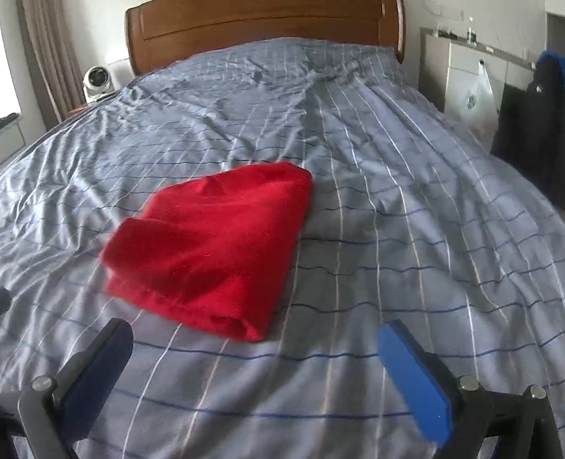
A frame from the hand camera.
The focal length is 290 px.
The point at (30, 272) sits 28 cm from the camera.
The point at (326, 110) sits 70 cm from the camera.
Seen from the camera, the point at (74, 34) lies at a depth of 147 cm.
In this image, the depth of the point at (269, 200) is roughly 33 cm.
